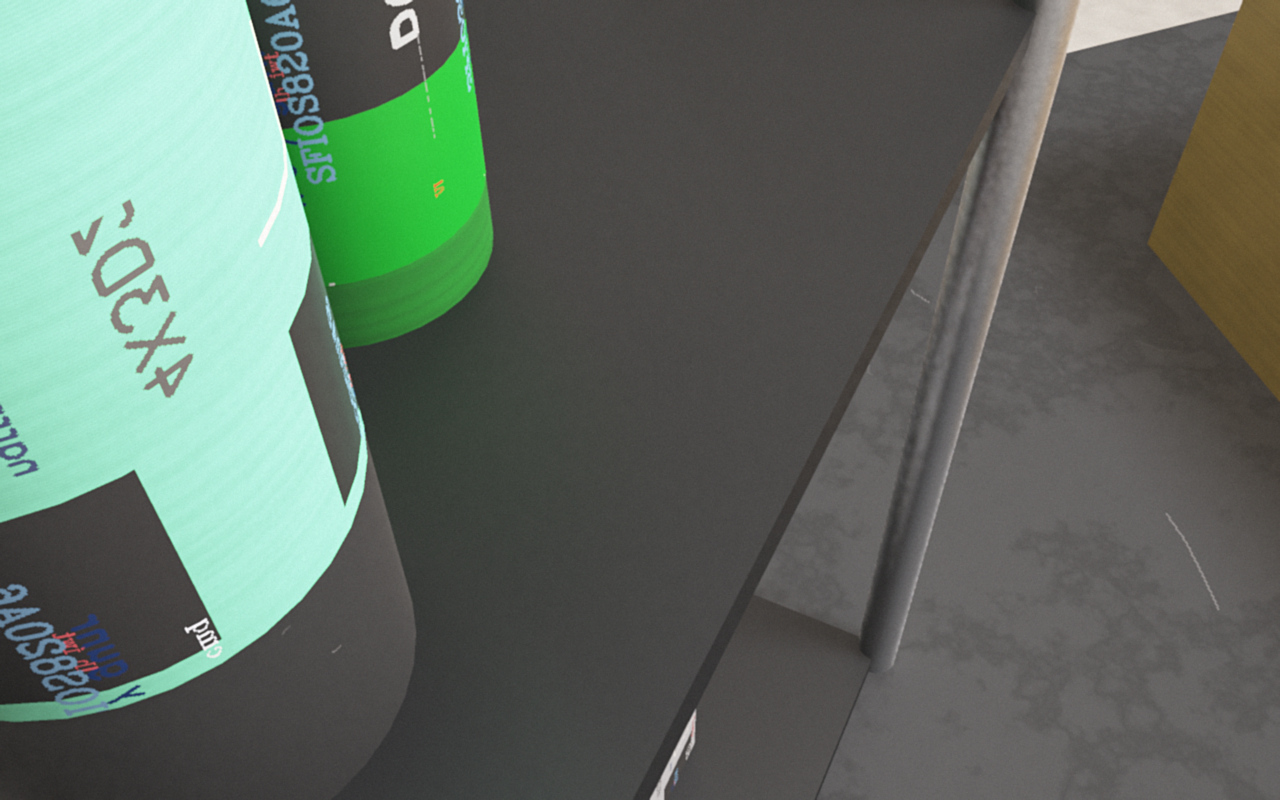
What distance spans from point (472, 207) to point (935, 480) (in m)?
0.25

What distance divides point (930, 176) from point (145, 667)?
0.595 ft

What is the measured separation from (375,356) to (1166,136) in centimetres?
70.9

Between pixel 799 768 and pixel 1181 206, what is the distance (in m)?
0.40

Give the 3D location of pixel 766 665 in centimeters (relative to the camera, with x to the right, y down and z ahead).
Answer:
(5.4, 11.4, 51.1)

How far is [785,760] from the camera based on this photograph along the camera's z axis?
0.48m

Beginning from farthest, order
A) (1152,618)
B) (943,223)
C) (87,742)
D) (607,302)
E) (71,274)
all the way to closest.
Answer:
1. (943,223)
2. (1152,618)
3. (607,302)
4. (87,742)
5. (71,274)

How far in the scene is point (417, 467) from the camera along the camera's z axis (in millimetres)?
195

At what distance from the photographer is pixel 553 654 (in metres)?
0.17

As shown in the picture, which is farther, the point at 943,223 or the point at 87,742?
the point at 943,223

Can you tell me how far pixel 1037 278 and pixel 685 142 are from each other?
488 millimetres

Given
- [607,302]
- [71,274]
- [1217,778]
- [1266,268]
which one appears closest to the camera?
[71,274]

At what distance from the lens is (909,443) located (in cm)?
41.3

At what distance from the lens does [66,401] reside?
0.09 meters

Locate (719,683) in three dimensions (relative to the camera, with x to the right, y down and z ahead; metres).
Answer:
(0.034, 0.120, 0.505)

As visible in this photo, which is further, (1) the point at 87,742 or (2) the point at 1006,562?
(2) the point at 1006,562

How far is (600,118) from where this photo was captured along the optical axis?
26.0 cm

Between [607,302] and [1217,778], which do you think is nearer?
[607,302]

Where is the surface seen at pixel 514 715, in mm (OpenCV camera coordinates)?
(-17, 44, 165)

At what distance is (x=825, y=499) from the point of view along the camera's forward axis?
58.3cm

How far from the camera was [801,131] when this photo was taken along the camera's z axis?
25.6 centimetres

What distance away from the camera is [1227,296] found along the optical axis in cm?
64.7

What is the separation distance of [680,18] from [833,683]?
31.1 cm
